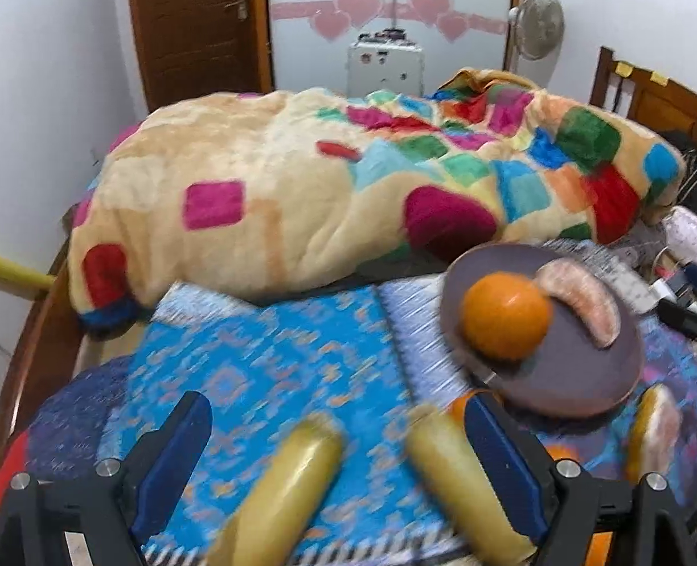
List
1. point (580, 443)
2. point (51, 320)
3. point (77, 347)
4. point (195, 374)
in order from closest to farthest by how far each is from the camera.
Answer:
point (580, 443)
point (195, 374)
point (51, 320)
point (77, 347)

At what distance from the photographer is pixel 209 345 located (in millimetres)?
259

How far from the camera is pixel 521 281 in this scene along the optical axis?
0.735ft

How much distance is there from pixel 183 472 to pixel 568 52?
2.150m

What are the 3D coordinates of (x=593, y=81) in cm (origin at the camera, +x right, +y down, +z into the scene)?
(121.4, -101.6, 119.4)

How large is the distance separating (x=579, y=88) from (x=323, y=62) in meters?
1.391

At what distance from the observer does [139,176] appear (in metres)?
0.494

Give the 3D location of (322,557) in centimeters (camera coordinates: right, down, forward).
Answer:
(-1.3, 15.0, 14.9)

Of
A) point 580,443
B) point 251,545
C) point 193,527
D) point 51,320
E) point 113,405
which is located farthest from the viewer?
point 51,320

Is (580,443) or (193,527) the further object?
(580,443)

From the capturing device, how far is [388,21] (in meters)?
1.541

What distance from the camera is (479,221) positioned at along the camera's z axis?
46.1cm

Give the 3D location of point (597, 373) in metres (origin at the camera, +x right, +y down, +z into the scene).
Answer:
(0.201, 0.069, 0.222)

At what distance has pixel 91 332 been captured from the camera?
0.479 metres

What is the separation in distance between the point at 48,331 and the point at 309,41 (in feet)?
6.055

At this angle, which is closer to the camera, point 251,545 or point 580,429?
point 251,545

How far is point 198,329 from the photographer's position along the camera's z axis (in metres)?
0.275

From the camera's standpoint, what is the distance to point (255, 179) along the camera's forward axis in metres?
0.493

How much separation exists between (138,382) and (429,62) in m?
2.126

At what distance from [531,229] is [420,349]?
38.5cm

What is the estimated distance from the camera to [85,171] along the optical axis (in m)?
1.385

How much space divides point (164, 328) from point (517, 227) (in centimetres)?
52.0

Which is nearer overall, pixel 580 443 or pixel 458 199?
pixel 580 443
